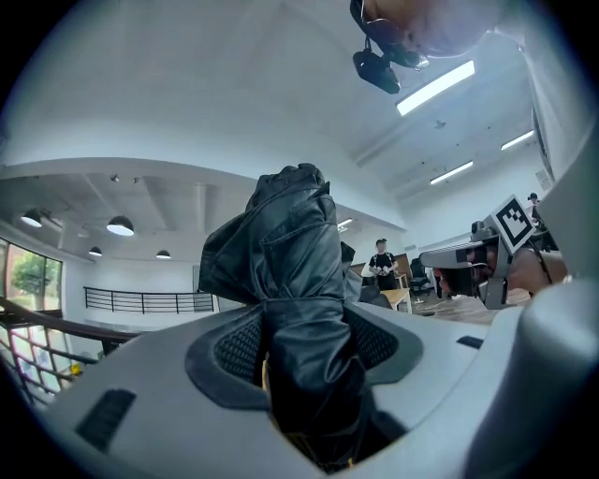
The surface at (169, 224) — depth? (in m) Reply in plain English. The surface at (169, 224) sits 4.27 m from the camera.
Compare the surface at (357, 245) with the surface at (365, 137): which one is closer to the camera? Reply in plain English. Weighing the surface at (357, 245) against the surface at (365, 137) for camera distance, the nearer is the surface at (365, 137).
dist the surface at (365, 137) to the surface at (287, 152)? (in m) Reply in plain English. The direct distance between the surface at (365, 137) and the surface at (287, 152) works out to 1.96 m.
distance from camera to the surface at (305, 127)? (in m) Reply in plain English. The surface at (305, 127) is at a depth of 2.12 m.
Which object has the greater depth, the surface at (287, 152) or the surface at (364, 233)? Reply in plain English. Measured from the camera, the farther of the surface at (287, 152) and the surface at (364, 233) is the surface at (364, 233).
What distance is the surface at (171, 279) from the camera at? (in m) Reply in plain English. Measured from the camera, the surface at (171, 279) is 4.67 m away.
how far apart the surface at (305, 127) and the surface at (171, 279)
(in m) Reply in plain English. distance from the surface at (305, 127) to the surface at (171, 279) is roughly 7.17 m
